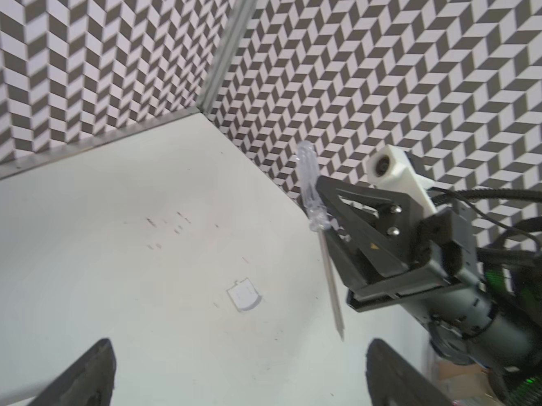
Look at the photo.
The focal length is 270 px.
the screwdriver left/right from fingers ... Right by 6 cm
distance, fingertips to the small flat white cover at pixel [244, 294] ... 36 cm
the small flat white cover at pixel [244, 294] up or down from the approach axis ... Down
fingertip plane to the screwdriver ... 13 cm
